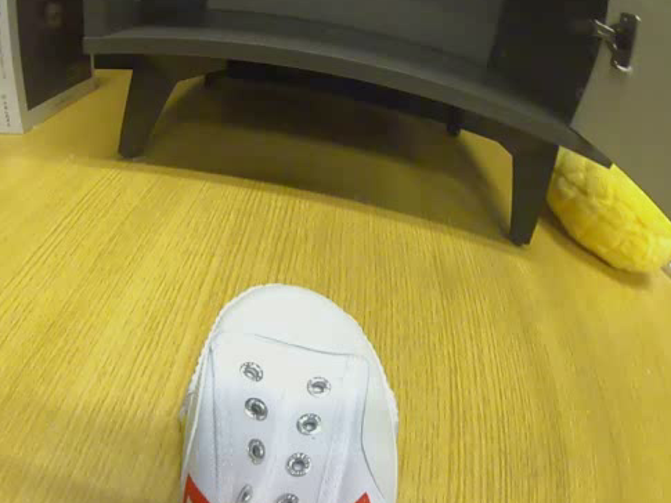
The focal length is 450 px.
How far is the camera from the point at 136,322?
202 mm

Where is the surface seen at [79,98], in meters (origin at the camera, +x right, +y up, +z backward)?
(-0.253, 0.206, -0.411)

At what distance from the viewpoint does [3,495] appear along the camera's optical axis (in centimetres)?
11.7

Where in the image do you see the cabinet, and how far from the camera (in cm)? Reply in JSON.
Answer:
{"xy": [365, 57], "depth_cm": 28.6}

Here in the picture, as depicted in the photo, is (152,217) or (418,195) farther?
(418,195)

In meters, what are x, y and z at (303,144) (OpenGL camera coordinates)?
(-0.023, 0.107, -0.386)

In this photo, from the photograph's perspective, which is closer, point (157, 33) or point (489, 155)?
point (157, 33)

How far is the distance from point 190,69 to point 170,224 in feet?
0.466

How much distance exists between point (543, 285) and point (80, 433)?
0.310 meters

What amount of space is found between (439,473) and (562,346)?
0.142 metres

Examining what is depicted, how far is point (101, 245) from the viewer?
0.240 metres

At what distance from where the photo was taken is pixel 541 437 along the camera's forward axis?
0.667 ft

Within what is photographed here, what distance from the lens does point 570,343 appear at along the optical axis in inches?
10.59

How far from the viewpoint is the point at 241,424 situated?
0.140 meters

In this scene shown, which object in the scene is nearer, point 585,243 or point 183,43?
point 183,43

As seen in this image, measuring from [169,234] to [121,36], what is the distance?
0.165 m

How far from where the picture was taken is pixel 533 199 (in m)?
0.334

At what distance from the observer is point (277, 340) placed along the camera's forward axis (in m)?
0.166
